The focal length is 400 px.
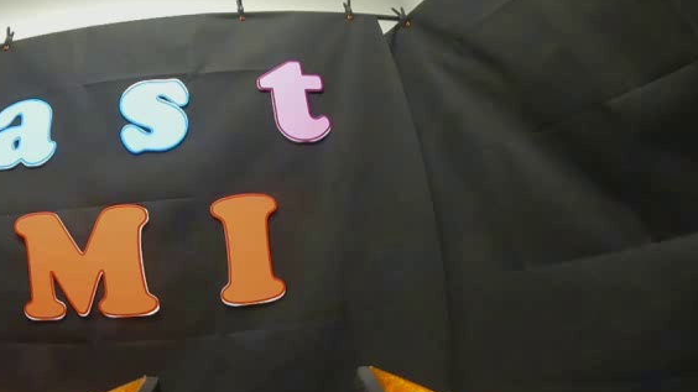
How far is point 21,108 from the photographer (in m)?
0.86

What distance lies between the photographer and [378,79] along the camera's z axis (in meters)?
1.30

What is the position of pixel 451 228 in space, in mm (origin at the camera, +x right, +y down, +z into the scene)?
(315, 108, 1186)

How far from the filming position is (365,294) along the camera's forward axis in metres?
1.09

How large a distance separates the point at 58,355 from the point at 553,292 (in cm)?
131.1

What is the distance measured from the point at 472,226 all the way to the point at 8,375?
4.730ft

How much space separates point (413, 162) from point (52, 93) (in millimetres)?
1150

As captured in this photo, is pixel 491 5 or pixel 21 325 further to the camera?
pixel 491 5

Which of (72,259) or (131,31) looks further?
(131,31)

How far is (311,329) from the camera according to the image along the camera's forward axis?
3.339 ft

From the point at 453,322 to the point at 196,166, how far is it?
92.4cm

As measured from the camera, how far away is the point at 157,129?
100.1 cm

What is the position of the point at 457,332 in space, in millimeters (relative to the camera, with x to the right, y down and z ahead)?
(351, 463, 1125)

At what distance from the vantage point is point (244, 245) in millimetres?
1009

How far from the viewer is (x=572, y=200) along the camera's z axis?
2.910 ft

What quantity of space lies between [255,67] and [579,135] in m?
0.96

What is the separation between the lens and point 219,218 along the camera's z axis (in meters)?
1.00

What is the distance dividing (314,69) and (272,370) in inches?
40.94

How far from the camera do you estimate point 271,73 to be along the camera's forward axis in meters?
1.17

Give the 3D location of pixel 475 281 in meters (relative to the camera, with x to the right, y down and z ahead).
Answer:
(0.381, 0.276, 1.103)

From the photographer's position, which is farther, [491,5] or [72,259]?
[491,5]
